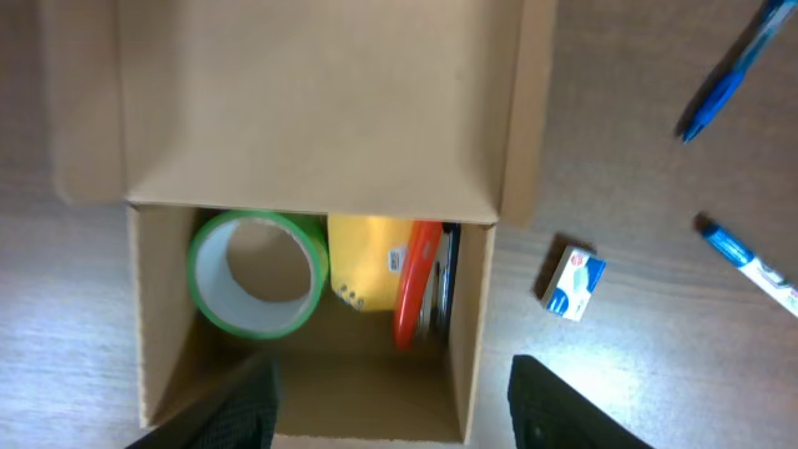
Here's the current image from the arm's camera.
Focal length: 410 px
Suppose a robot drags the tape roll a little to the right. Relative to the image, is that toward the centre or away from the centre?
A) toward the centre
B) away from the centre
Answer: A)
Imagine wiping the image blank with a sideways stroke beginning at the left border. Does the tape roll vanish ahead of the centre point?
A) yes
B) no
Answer: A)
